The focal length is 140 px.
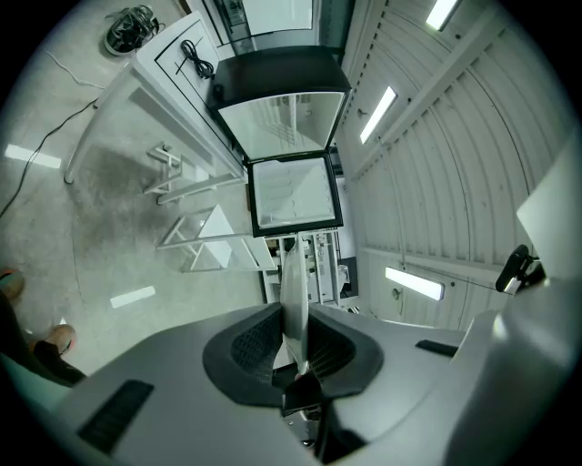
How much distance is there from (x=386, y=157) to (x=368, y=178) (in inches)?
34.09

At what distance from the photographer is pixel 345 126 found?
3328 mm

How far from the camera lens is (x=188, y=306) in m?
1.008

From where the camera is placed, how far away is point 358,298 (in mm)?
3542

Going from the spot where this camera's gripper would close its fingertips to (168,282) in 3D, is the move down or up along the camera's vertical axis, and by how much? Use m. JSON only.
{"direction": "down", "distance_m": 0.326}

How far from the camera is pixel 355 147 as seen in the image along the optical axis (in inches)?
124.06

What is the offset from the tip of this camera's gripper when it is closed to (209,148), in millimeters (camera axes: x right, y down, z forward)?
(-331, -402, 348)

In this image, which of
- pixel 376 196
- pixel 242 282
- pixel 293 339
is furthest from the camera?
pixel 376 196

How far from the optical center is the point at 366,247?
328.6 centimetres

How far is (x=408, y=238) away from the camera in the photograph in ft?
6.330

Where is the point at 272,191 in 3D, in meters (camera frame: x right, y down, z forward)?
(-0.089, -0.224, 0.688)

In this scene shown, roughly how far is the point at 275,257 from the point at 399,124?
3.397 metres

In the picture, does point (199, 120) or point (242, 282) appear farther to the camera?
point (242, 282)

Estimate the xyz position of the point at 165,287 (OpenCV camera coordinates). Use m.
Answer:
(-0.966, 0.405, 0.817)

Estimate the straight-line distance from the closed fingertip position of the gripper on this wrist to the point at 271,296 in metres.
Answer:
3.370

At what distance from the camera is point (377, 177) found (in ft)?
8.413

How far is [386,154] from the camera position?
207.5 cm

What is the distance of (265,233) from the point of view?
0.682 metres

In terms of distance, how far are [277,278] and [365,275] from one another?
242.9 centimetres

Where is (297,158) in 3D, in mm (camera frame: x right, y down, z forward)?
(44, -409, 684)

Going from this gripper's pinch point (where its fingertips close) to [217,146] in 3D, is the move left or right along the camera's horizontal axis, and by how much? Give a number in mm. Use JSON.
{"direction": "left", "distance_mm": 293}

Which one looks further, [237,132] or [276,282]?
[276,282]

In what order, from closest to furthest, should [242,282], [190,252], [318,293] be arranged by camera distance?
[190,252] → [242,282] → [318,293]

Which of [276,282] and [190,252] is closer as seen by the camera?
[190,252]

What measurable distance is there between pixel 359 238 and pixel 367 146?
2.383 meters

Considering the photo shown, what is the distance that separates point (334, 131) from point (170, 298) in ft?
5.080

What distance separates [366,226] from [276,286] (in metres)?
2.863
